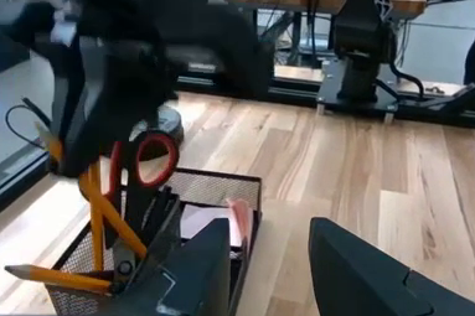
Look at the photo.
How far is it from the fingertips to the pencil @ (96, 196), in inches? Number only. 7
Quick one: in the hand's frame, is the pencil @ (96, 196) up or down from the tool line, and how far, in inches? 2 down
